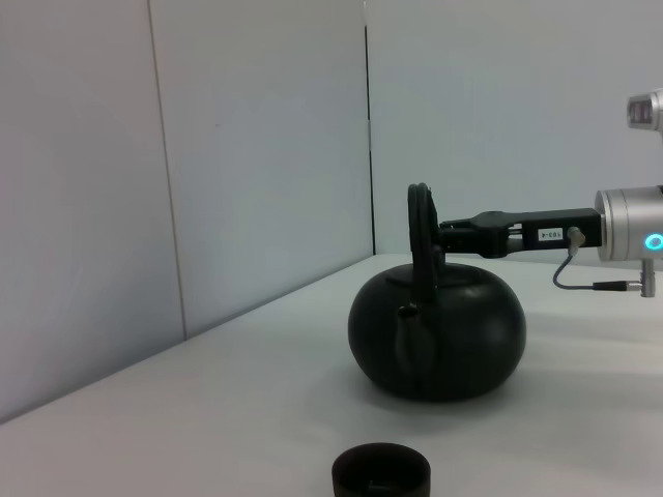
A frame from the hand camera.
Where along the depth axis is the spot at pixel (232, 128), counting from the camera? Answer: 69.0 cm
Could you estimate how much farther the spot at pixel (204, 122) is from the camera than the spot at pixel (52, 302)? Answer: 12.8 cm
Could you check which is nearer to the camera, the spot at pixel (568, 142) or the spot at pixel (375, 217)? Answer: the spot at pixel (568, 142)
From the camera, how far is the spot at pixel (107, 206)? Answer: 56.2 cm
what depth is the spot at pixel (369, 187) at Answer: 95.6 cm
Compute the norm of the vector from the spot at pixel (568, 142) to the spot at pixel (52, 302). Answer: 64.0 cm
